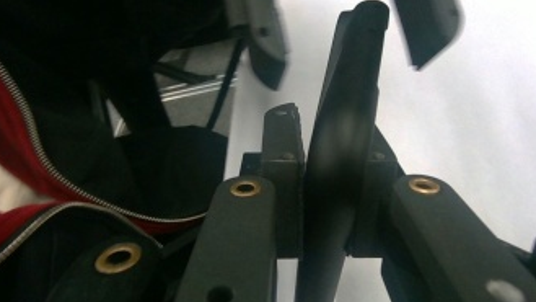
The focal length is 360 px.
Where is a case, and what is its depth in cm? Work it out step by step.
Position in the image: (338, 191)
Edges: (307, 163), (363, 175)
Apparent size = √((363 − 307)² + (175 − 163)²) = 57 px
Real size ≈ 1.2 cm
Depth = focal length × real size / apparent size = 360 × 1.2 / 57 = 7.6 cm
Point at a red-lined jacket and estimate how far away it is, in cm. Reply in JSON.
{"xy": [8, 119], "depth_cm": 24.5}
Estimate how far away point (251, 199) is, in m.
0.071
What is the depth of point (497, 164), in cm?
24.2
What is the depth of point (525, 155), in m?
0.240
